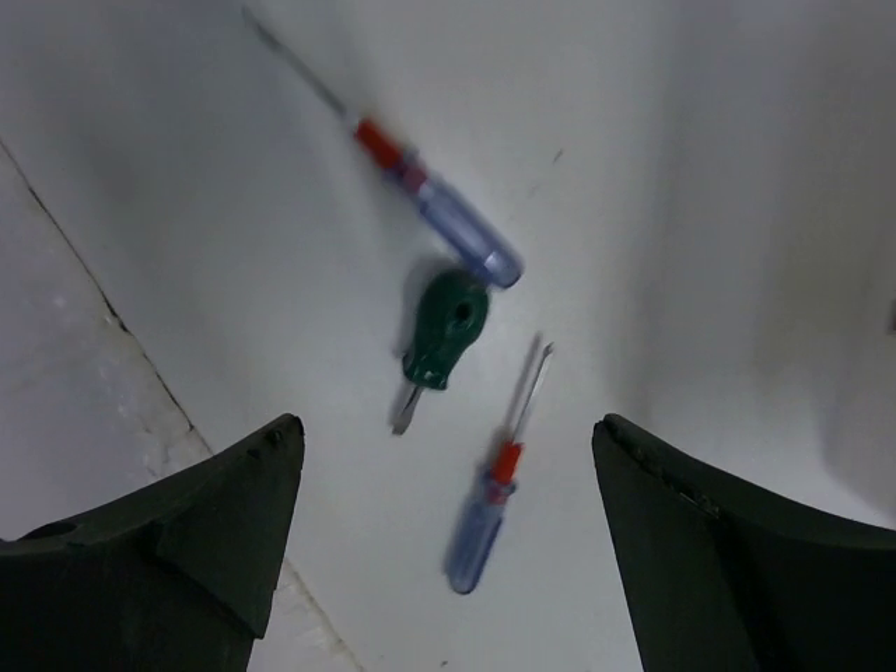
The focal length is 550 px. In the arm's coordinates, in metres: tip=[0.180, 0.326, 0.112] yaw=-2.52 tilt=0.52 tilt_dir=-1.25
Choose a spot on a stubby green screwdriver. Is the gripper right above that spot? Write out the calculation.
Stubby green screwdriver: at (445, 329)
Spot straight below the gripper: (404, 296)
Offset right in the picture ≈ 0.018 m
Offset up in the picture ≈ -0.013 m
Picture right, in the arm's axes = (cos(yaw), sin(yaw)) = (cos(-2.52), sin(-2.52)) = (-0.813, -0.582)
Picture up, in the arm's axes = (-sin(yaw), cos(yaw)) = (0.582, -0.813)
Move = offset right × picture right + offset up × picture up = 0.018 × (-0.813, -0.582) + (-0.013) × (0.582, -0.813) = (-0.022, 0.000) m
Target = tip + move = (0.180, 0.326) + (-0.022, 0.000) = (0.158, 0.326) m
Length of the move = √((-0.022)² + 0.000²) = 0.022 m
Lined up (within 0.02 m)? 0.022 ≥ 0.02, so no
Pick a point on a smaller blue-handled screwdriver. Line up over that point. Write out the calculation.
Smaller blue-handled screwdriver: at (490, 504)
Spot straight below the gripper: (404, 296)
Offset right in the picture ≈ 0.043 m
Offset up in the picture ≈ -0.122 m
Picture right, in the arm's axes = (cos(yaw), sin(yaw)) = (cos(-2.52), sin(-2.52)) = (-0.813, -0.582)
Picture up, in the arm's axes = (-sin(yaw), cos(yaw)) = (0.582, -0.813)
Move = offset right × picture right + offset up × picture up = 0.043 × (-0.813, -0.582) + (-0.122) × (0.582, -0.813) = (-0.106, 0.074) m
Target = tip + move = (0.180, 0.326) + (-0.106, 0.074) = (0.074, 0.400) m
Length of the move = √((-0.106)² + 0.074²) = 0.129 m
Lined up before the move (within 0.02 m)? 0.129 ≥ 0.02, so no
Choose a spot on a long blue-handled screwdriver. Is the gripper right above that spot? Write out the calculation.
Long blue-handled screwdriver: at (445, 216)
Spot straight below the gripper: (404, 296)
Offset right in the picture ≈ 0.020 m
Offset up in the picture ≈ 0.040 m
Picture right, in the arm's axes = (cos(yaw), sin(yaw)) = (cos(-2.52), sin(-2.52)) = (-0.813, -0.582)
Picture up, in the arm's axes = (-sin(yaw), cos(yaw)) = (0.582, -0.813)
Move = offset right × picture right + offset up × picture up = 0.020 × (-0.813, -0.582) + 0.040 × (0.582, -0.813) = (0.007, -0.044) m
Target = tip + move = (0.180, 0.326) + (0.007, -0.044) = (0.187, 0.282) m
Length of the move = √(0.007² + (-0.044)²) = 0.045 m
Lined up (within 0.02 m)? 0.045 ≥ 0.02, so no
